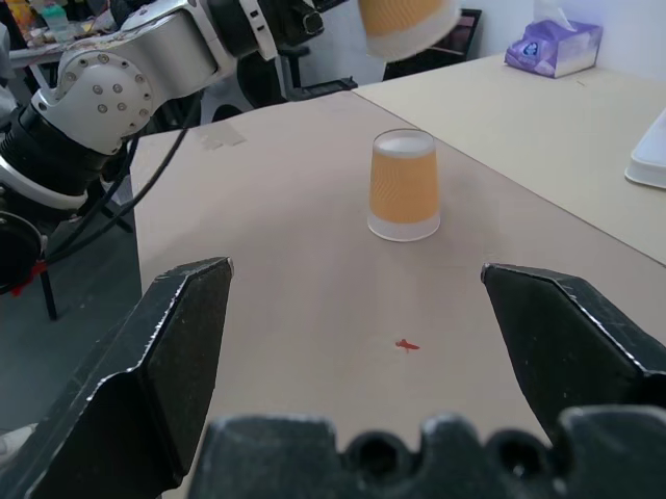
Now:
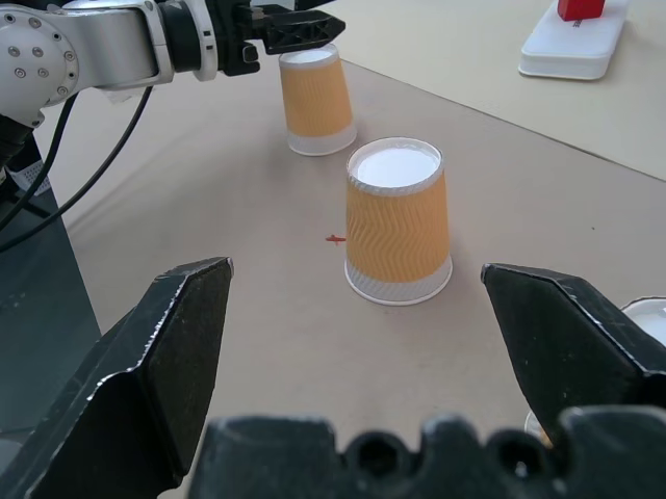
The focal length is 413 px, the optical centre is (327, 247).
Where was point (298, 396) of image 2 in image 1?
out of view
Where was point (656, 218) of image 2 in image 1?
out of view
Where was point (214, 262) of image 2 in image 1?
on the gripper
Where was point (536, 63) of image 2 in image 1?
[647, 172]
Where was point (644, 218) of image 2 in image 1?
out of view
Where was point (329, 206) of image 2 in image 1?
[402, 304]
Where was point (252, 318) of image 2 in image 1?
hidden
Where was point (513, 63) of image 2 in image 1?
[621, 168]
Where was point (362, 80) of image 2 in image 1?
[450, 162]
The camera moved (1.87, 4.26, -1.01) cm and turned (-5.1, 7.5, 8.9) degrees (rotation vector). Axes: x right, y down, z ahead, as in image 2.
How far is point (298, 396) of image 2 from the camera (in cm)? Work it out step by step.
Match in image 1: out of view, so can't triangulate
Depth by eye ≈ 21.8 cm
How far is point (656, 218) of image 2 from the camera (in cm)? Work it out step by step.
Match in image 1: out of view, so can't triangulate
Depth by eye ≈ 27.1 cm
